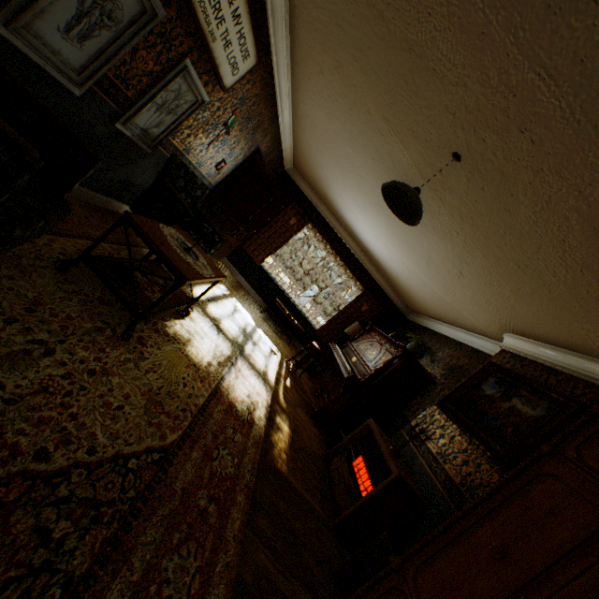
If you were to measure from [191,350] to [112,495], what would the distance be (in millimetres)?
1786

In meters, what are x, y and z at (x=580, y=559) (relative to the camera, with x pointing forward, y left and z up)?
(1.64, -1.54, -1.42)

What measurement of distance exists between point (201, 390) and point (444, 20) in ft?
11.0

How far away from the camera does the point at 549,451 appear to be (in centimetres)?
217

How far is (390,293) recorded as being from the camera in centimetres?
857

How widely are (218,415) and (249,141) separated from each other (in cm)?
478

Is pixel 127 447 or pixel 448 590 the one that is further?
pixel 448 590

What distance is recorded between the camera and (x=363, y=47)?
107 inches

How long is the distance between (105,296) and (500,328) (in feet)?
16.6

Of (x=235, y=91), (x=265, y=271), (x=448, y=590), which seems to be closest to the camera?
(x=448, y=590)

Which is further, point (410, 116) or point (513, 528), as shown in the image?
point (410, 116)

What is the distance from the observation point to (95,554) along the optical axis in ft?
4.09

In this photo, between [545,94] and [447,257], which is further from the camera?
[447,257]

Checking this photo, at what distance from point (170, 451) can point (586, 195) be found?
321 centimetres

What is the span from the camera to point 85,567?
1.18 meters

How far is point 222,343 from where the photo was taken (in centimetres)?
407

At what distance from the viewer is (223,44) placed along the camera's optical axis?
3070 mm

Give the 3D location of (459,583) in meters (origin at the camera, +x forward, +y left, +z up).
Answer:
(1.92, -1.03, -1.83)

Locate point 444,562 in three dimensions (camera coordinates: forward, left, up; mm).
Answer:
(2082, -1005, -1825)

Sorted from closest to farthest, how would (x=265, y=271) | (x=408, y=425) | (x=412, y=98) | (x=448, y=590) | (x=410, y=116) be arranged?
1. (x=448, y=590)
2. (x=412, y=98)
3. (x=410, y=116)
4. (x=408, y=425)
5. (x=265, y=271)

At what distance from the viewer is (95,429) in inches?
64.1

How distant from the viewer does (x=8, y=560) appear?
102 cm

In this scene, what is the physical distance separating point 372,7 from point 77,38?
223 cm
